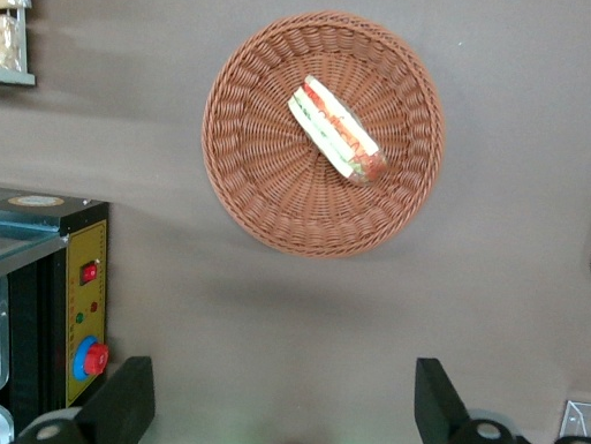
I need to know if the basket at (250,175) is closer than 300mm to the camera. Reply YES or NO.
NO
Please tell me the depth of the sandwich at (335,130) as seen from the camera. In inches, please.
around 19.4in
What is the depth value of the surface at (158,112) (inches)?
around 23.7in
